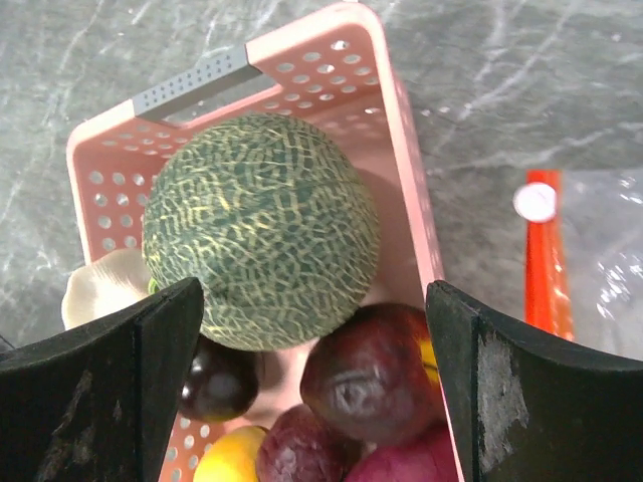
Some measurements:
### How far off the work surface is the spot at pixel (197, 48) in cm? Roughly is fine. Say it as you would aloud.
zero centimetres

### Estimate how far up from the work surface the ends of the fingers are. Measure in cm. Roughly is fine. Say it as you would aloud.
eleven centimetres

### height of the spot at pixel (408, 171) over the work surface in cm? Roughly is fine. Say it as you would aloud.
eight centimetres

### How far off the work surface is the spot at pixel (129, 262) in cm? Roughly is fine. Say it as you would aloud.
nine centimetres

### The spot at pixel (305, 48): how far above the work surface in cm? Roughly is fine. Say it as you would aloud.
eight centimetres

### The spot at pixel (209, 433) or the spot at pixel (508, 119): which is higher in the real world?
the spot at pixel (209, 433)

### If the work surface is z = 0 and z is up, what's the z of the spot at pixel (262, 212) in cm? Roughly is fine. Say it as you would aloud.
eleven centimetres

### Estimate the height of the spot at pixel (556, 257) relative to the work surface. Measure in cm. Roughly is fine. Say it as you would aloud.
six centimetres

